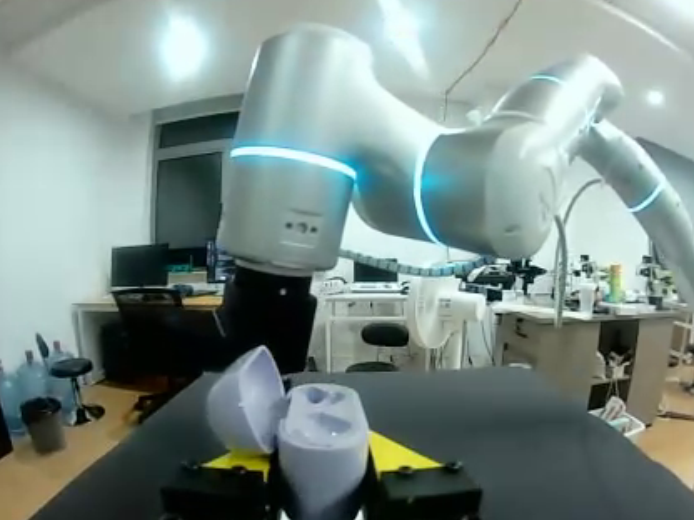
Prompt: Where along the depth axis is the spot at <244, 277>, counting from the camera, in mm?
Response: 249

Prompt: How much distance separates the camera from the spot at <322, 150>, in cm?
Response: 22.6

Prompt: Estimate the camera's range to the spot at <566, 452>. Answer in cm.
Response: 31.7

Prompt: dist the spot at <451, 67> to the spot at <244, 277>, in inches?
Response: 111.6

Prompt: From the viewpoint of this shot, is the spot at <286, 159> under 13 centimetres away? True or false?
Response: False.

